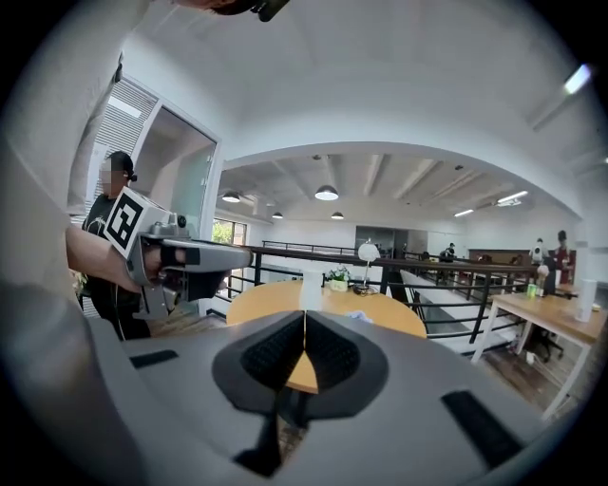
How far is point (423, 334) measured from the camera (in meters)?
0.41

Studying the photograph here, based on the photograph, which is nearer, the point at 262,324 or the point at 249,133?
the point at 262,324

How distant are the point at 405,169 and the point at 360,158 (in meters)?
1.35

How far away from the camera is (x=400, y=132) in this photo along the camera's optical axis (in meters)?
1.06

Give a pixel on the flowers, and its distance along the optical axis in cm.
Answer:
(338, 274), 94.1 cm

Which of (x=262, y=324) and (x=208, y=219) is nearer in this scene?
(x=262, y=324)

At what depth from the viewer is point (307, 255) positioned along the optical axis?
137.1cm

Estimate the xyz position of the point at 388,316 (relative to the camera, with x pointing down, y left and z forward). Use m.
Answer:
(0.366, -0.411, 0.594)

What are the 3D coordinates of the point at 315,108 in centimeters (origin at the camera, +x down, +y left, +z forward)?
(-158.0, -14.2, 133.5)

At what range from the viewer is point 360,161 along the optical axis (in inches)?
142.63

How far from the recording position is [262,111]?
154.8cm

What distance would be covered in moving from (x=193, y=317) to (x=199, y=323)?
0.16m

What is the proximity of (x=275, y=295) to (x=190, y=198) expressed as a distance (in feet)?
5.23

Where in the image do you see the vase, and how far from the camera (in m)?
(312, 289), 0.494 m

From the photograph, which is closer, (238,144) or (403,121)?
(403,121)

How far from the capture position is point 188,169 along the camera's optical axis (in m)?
1.40

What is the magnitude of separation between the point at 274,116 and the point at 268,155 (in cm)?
59.7

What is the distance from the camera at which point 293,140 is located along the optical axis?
4.540 ft

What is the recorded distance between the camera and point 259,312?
0.57m
